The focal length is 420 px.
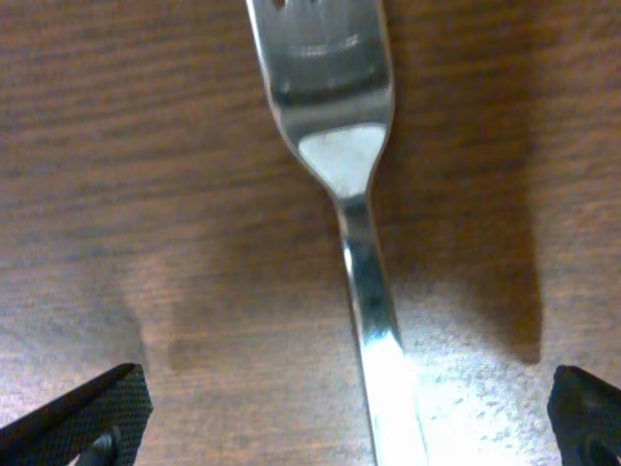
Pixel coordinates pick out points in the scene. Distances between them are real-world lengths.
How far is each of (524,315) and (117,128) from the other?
0.102m

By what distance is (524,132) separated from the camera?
0.285 ft

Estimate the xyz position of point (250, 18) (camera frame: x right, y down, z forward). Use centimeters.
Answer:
(-1.2, -4.3, 8.4)

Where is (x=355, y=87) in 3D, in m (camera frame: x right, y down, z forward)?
(0.009, -0.029, 0.083)

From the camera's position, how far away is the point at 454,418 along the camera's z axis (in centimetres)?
10.5

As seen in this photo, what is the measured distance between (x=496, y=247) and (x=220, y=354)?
70 millimetres

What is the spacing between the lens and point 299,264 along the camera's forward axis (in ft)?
0.320

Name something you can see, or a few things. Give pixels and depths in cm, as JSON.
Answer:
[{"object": "fork", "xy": [352, 227], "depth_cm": 9.3}]

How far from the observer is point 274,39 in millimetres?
83

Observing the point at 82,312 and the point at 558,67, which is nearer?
the point at 558,67

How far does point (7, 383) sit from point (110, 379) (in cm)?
4.4

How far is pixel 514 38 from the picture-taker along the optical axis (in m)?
0.083

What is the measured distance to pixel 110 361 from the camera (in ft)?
0.351

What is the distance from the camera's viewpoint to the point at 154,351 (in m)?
0.106

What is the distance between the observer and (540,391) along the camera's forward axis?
0.334 ft

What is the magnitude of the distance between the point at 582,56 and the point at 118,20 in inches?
3.77
